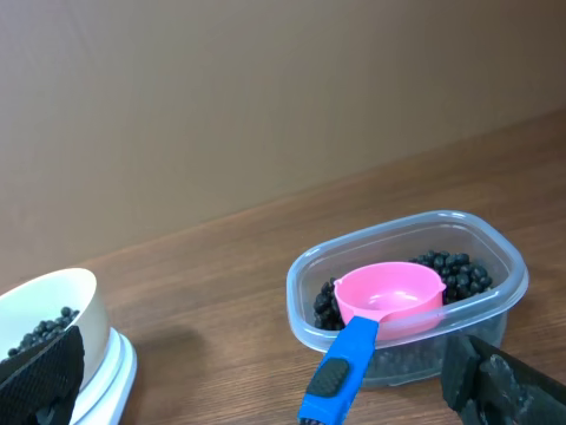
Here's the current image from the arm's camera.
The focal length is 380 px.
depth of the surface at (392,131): 60 centimeters
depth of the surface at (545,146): 51 centimeters
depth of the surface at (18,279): 69 centimeters
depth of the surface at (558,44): 55 centimeters
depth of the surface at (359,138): 60 centimeters
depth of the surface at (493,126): 60 centimeters
